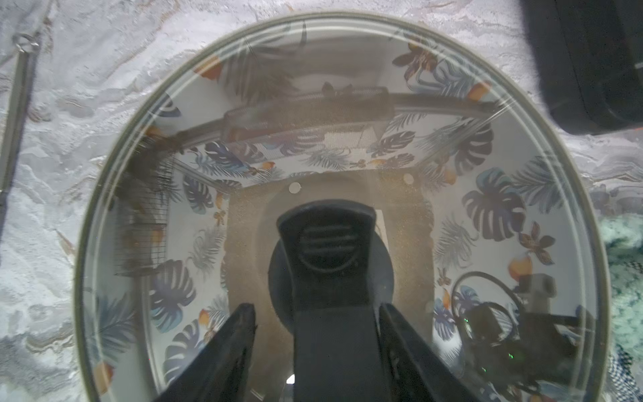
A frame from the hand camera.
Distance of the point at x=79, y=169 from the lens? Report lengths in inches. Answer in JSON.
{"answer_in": 9.5}

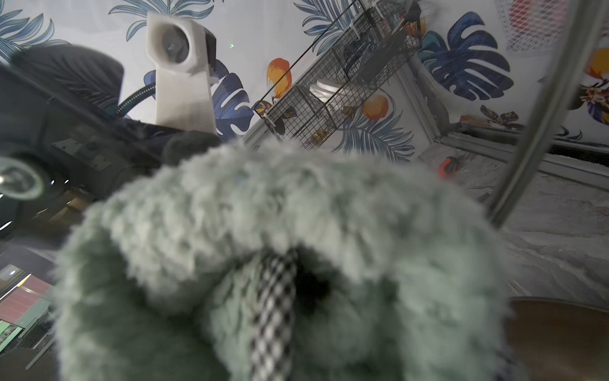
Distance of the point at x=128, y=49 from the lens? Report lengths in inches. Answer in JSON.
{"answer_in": 19.4}

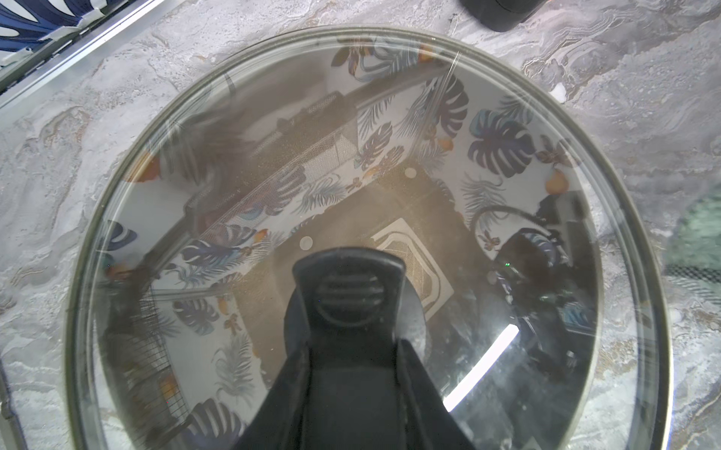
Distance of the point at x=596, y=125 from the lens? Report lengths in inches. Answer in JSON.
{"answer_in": 9.7}

